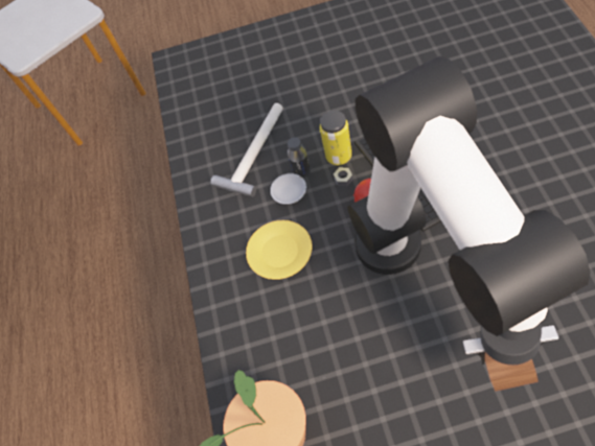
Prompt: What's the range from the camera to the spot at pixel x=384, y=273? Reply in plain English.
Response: The estimated depth of the spot at pixel x=384, y=273 from the camera is 1.15 m.

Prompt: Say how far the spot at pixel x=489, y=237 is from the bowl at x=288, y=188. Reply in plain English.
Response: The distance from the spot at pixel x=489, y=237 to the bowl at x=288, y=188 is 0.75 m.

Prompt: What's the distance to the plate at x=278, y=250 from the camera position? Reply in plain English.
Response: From the lens, the plate at x=278, y=250 is about 1.24 m away.

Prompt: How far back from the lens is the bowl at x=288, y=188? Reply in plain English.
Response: In this image, the depth of the bowl at x=288, y=188 is roughly 1.32 m.

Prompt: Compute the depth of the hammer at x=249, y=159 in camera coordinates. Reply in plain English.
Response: The depth of the hammer at x=249, y=159 is 1.36 m.

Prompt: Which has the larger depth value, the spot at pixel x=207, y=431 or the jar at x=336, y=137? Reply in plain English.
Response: Between the spot at pixel x=207, y=431 and the jar at x=336, y=137, the one lying at greater depth is the spot at pixel x=207, y=431.

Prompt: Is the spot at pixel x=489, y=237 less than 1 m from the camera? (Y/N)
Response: Y

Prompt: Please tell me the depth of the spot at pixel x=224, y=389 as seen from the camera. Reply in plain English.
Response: Looking through the camera, the spot at pixel x=224, y=389 is about 1.10 m away.

